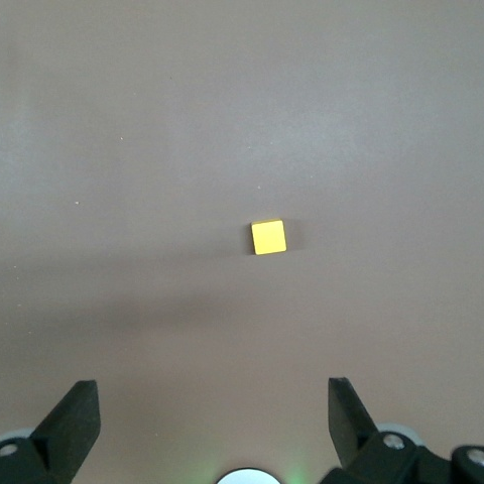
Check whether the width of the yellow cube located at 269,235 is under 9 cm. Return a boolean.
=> true
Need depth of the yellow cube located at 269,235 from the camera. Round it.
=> Estimated at 64 cm.
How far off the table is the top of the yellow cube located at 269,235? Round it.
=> It reaches 4 cm.
